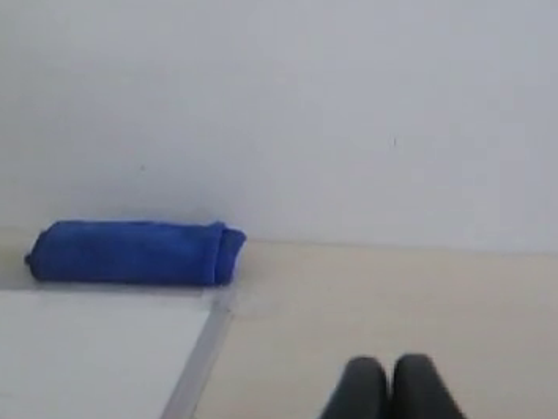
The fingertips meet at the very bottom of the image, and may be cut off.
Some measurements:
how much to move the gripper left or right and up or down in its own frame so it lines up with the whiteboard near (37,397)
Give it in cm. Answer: Move 21.6 centimetres left and 20.7 centimetres down.
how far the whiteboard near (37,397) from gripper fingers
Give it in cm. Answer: Around 43.0 centimetres, I'd say.
